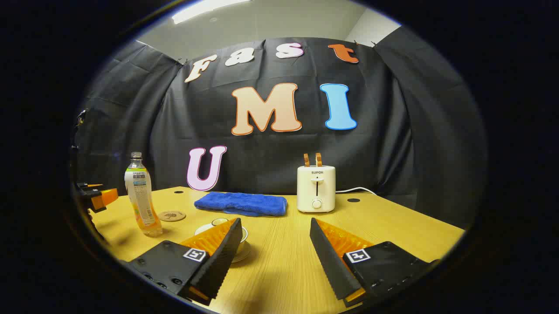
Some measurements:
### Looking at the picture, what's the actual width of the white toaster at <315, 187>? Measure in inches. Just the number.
4.9

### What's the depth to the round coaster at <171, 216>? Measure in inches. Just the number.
12.1

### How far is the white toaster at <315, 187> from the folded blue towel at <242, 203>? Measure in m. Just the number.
0.247

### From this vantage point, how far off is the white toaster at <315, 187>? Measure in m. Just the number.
0.418

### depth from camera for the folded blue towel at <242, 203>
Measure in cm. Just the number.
43.0

